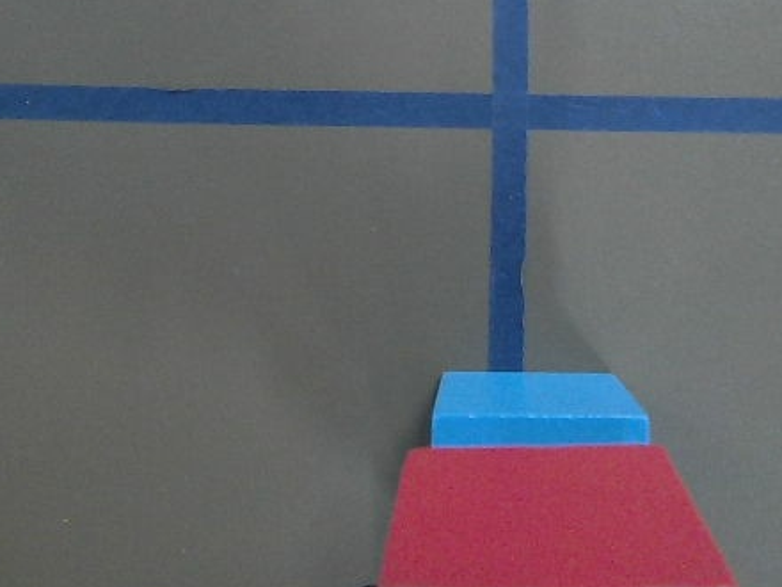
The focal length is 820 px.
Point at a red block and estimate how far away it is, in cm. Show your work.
Location: (592, 523)
Opposite edges: (391, 523), (704, 523)
Size in the image = 704 − 391 = 313 px
Actual size ≈ 5.2 cm
Distance from the camera = focal length × actual size / size in the image = 820 × 5.2 / 313 = 13.6 cm
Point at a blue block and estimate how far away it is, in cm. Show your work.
Location: (470, 415)
Opposite edges: (434, 410), (644, 410)
Size in the image = 644 − 434 = 210 px
Actual size ≈ 4.8 cm
Distance from the camera = focal length × actual size / size in the image = 820 × 4.8 / 210 = 18.7 cm
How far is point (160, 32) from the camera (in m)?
0.234
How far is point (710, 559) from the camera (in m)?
0.129
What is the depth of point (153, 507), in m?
0.229
